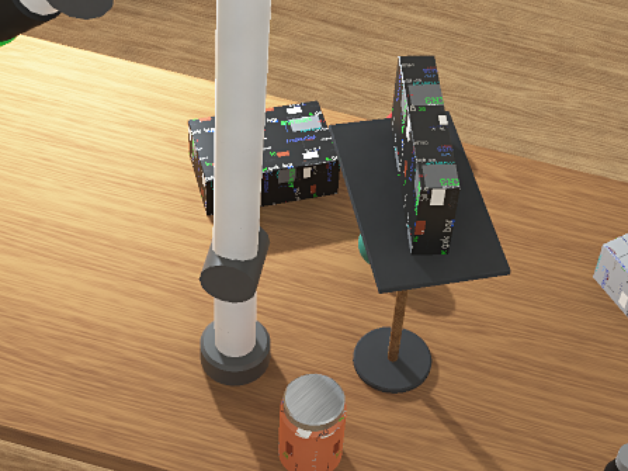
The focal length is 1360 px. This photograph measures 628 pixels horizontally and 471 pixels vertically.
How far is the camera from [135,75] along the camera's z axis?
1811 millimetres

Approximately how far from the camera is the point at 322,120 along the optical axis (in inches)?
66.31

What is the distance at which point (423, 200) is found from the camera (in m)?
1.206

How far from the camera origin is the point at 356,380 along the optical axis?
1.511 metres

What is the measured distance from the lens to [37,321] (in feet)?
5.074

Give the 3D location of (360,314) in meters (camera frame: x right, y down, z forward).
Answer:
(0.053, 0.091, 1.570)

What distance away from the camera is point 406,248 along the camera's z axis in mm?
1271

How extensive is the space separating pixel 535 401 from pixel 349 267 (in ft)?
0.902

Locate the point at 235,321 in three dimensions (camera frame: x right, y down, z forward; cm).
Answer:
(-8.2, 8.9, 143.3)

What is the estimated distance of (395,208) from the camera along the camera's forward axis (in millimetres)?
1303

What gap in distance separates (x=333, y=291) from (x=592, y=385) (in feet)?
1.035

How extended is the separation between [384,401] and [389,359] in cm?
5.0

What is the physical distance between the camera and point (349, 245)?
5.369 ft

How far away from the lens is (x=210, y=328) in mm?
1506

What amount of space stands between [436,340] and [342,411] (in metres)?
0.225

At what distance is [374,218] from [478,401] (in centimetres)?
31.2

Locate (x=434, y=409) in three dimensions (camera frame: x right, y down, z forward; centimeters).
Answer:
(13.2, 19.1, 149.0)
